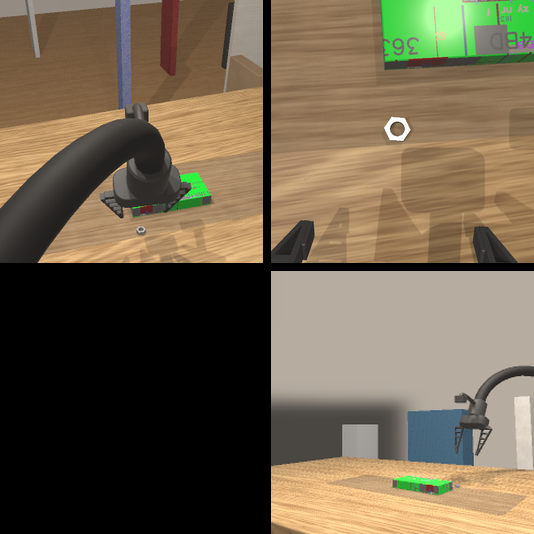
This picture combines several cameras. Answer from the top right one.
wrist-cam end effector alignment to the nut: Right by 3 mm, then up by 10 mm
the box side-to-side offset from the fingertips: Right by 68 mm
the nut approach depth from the jaw tips: 108 mm
